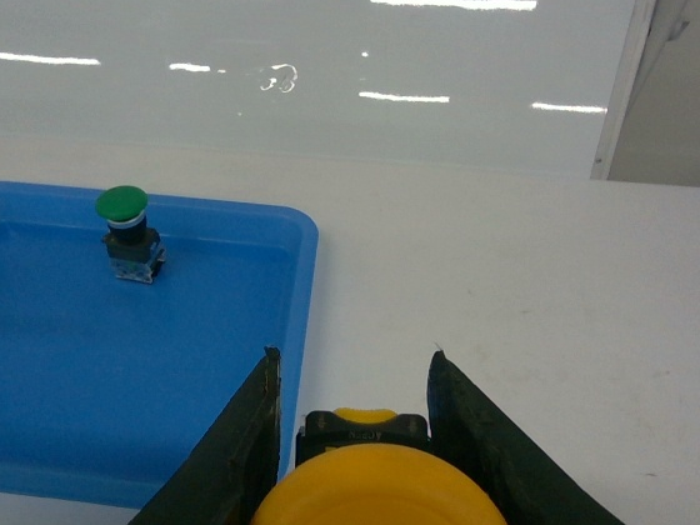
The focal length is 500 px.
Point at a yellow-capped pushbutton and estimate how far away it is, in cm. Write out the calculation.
Location: (368, 494)
Edges: (268, 495), (486, 495)
Span in the image = 486 − 268 = 218 px
Actual span ≈ 3.0 cm
Depth = focal length × actual span / span in the image = 500 × 3.0 / 218 = 6.9 cm
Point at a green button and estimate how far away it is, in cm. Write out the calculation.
Location: (120, 204)
Edges: (96, 211), (147, 195)
Span in the image = √((147 − 96)² + (211 − 195)²) = 53 px
Actual span ≈ 3.9 cm
Depth = focal length × actual span / span in the image = 500 × 3.9 / 53 = 36.8 cm
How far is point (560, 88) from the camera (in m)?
0.592
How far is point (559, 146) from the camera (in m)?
0.615
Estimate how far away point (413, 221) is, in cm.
50.3
